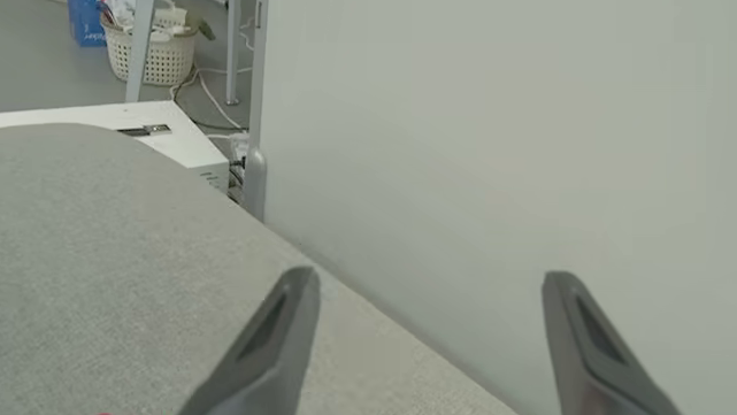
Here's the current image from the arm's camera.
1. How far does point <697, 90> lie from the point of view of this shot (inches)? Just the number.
15.7
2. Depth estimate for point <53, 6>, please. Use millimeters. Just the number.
2014
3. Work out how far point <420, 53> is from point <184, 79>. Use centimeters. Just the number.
115.1
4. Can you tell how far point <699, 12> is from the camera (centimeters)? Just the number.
38.6
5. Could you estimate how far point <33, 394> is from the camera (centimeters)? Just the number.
31.8
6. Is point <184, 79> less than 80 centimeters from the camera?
No
